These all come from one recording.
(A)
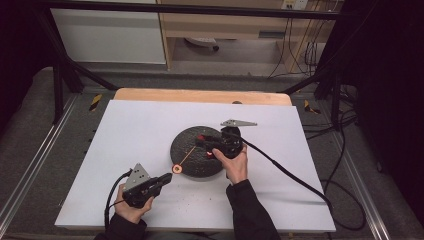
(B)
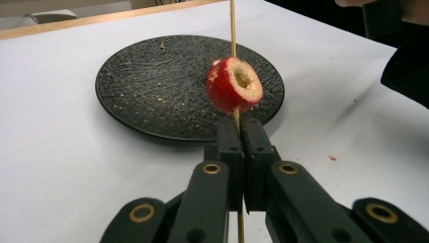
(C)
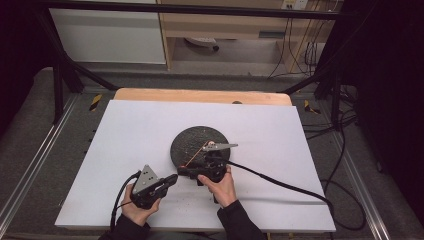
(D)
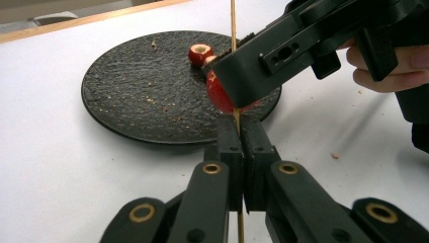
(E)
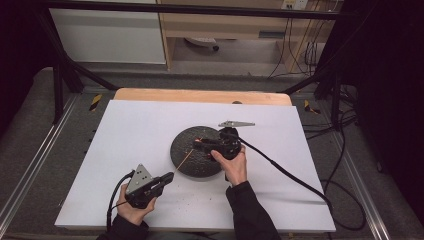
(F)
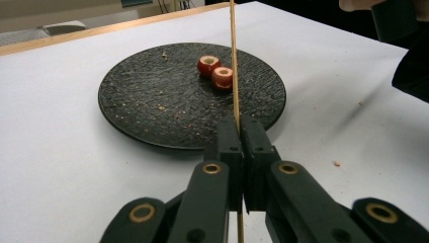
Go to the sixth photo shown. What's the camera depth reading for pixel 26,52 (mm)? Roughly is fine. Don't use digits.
Three hundred twenty-eight millimetres
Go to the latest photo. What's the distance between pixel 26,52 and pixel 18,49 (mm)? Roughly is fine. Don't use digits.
Seventy millimetres
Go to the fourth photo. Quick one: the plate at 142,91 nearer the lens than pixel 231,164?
No
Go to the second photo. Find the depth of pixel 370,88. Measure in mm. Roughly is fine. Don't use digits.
Three hundred nine millimetres
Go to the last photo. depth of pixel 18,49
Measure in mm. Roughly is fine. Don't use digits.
Three hundred seventy-one millimetres
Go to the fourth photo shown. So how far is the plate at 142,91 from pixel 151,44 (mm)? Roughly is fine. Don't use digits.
Ninety-one millimetres
